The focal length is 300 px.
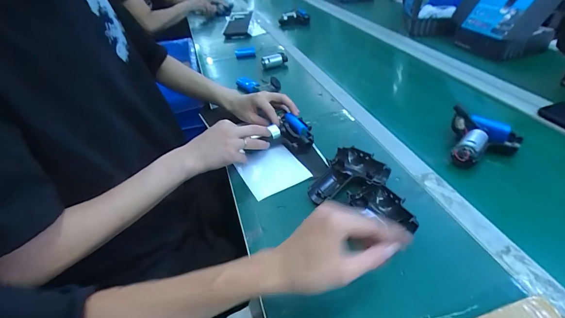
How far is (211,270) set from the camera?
319mm

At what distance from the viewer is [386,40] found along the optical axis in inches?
43.97

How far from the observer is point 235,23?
1323mm

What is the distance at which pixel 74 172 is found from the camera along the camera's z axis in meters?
0.38

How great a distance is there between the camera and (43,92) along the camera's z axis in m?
0.34

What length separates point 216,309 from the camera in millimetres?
306

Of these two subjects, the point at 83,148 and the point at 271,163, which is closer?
the point at 83,148

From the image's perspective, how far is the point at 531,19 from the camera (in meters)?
0.84

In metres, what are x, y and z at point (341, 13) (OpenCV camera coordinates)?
(0.252, -0.615, 1.278)

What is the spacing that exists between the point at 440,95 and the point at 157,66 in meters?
1.11

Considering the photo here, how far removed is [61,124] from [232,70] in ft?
2.62

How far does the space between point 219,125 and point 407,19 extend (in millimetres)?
1068

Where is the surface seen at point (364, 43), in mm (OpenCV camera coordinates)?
(319, -452, 1176)

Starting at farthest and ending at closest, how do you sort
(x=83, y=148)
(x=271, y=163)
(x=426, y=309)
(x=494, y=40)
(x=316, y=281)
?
(x=494, y=40) → (x=271, y=163) → (x=83, y=148) → (x=426, y=309) → (x=316, y=281)

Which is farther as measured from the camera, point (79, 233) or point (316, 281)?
point (79, 233)

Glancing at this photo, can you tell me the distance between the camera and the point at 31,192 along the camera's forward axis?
317 mm

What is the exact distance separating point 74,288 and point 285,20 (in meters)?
1.26

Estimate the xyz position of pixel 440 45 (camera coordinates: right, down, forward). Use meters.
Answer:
(0.601, -0.431, 1.148)

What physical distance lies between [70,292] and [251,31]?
115.5 cm

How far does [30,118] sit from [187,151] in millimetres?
209

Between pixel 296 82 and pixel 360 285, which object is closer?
pixel 360 285

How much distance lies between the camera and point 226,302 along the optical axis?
0.30 meters

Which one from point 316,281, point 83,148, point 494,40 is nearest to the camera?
point 316,281
